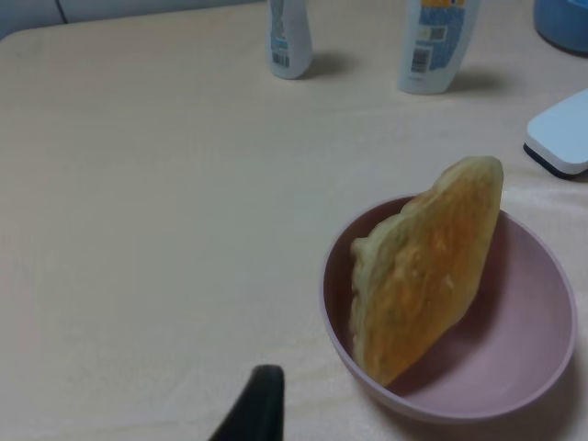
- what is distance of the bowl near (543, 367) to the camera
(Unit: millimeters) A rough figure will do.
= 305
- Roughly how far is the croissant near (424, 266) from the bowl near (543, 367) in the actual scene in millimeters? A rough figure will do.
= 83
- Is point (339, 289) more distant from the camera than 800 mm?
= Nope
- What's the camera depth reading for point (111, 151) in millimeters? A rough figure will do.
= 495
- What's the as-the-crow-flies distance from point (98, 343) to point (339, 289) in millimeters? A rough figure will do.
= 171
